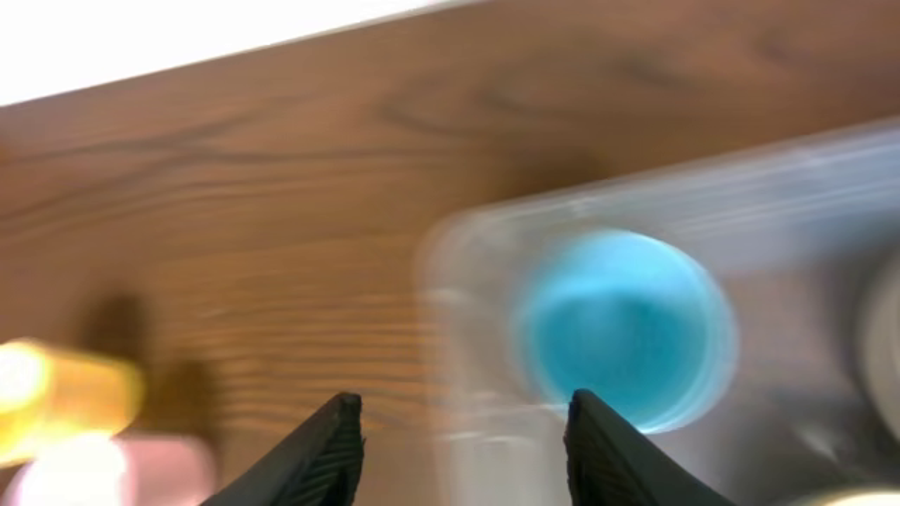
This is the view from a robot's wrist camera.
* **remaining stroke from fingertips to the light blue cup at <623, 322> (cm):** 8.7
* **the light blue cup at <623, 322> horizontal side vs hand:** right
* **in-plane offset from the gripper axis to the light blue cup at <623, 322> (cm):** right by 7.1; down by 3.6
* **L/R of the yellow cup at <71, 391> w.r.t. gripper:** left
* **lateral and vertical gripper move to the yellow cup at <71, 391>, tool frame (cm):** left by 25.5; down by 14.3
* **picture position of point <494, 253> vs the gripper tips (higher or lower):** higher
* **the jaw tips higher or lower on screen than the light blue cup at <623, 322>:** lower
